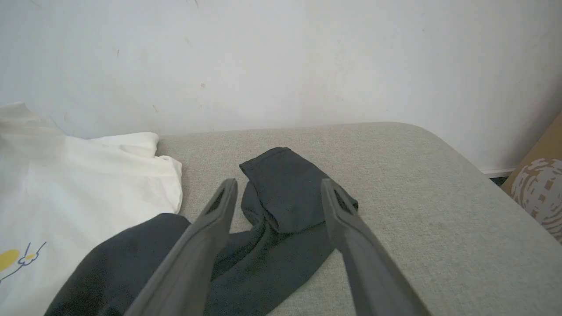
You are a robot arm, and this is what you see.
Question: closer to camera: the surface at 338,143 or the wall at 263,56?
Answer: surface at 338,143

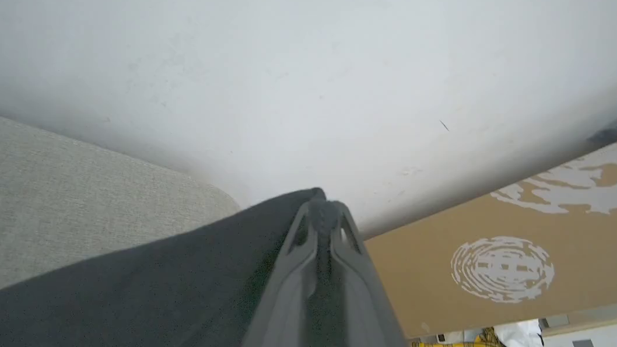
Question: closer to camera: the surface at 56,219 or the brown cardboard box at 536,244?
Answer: surface at 56,219

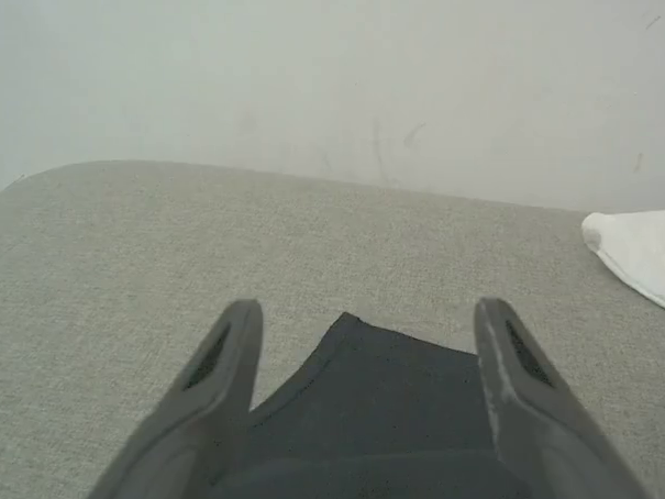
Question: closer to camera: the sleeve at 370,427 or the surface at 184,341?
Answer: sleeve at 370,427

